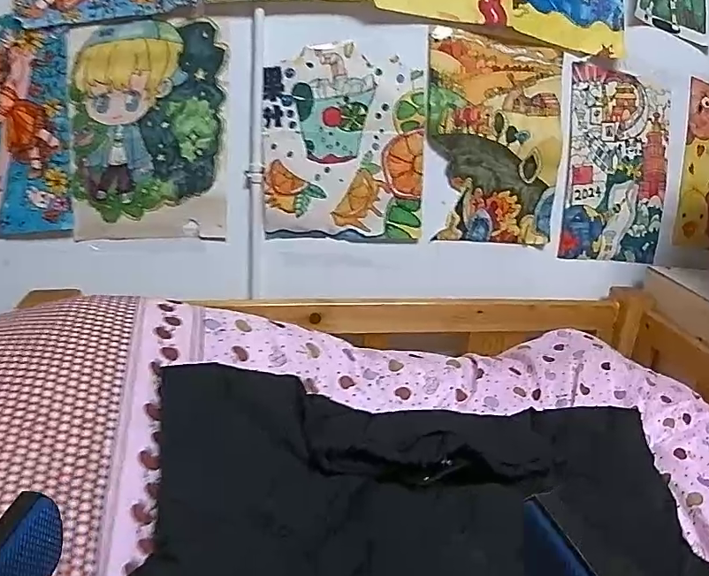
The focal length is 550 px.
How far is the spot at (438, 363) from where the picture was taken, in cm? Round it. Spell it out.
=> Seventy centimetres.
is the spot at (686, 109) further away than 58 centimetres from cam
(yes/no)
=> Yes.
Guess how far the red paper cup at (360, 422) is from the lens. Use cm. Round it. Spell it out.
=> Not visible.
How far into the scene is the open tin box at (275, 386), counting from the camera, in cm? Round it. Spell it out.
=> Not in view.
